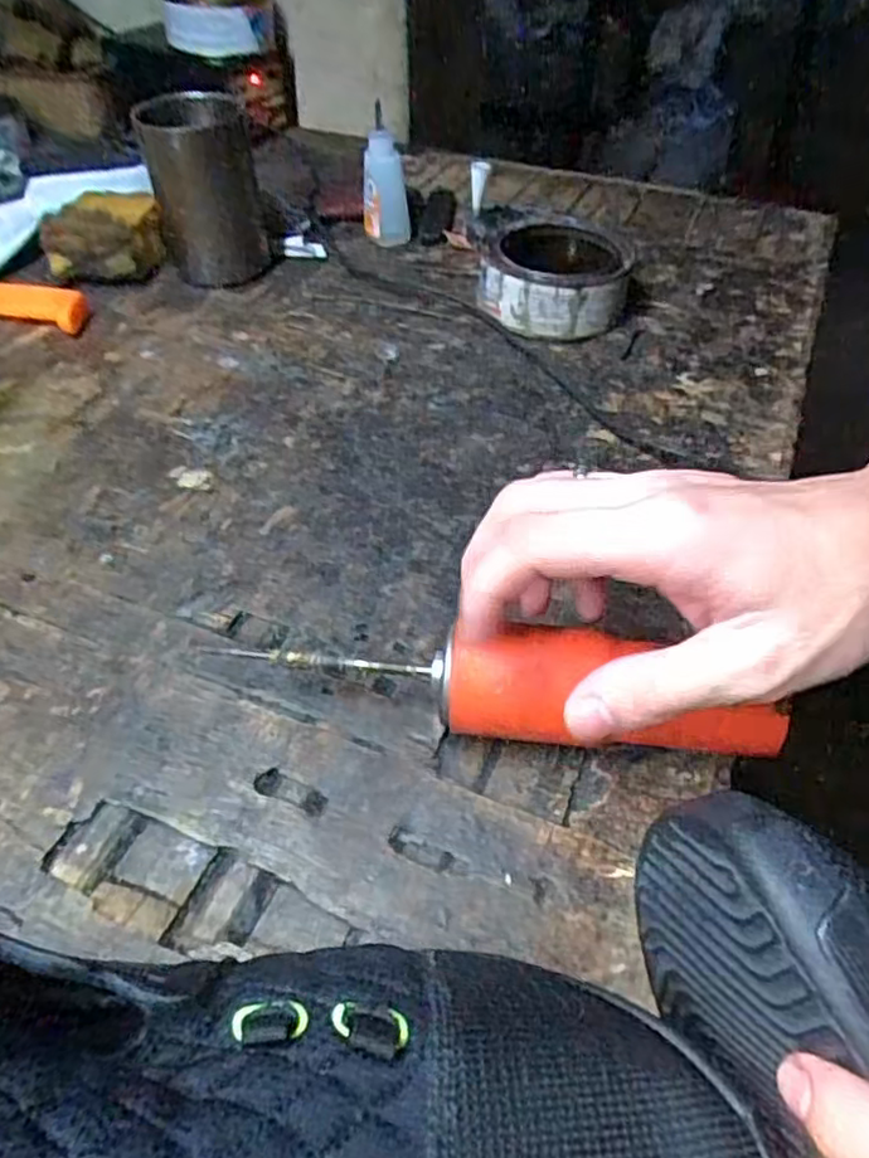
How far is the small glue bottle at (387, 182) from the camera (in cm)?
60.4
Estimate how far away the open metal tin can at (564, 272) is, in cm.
54.7
